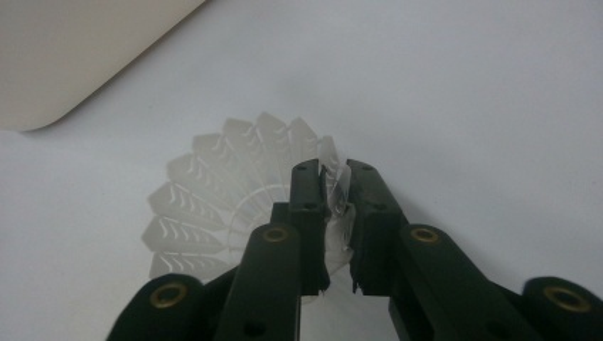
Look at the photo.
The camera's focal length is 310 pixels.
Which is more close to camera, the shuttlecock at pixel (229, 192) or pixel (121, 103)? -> I'd say the shuttlecock at pixel (229, 192).
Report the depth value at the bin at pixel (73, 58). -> Somewhere near 16.8 cm.
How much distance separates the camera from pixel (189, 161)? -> 18.0 cm from the camera.
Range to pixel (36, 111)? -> Roughly 17.3 cm.
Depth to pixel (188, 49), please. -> About 21.2 cm from the camera.
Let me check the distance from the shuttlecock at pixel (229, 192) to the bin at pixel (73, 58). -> Close to 11.3 cm.
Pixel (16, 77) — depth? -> Looks like 15.4 cm.
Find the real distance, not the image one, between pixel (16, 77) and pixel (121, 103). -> approx 5.3 cm
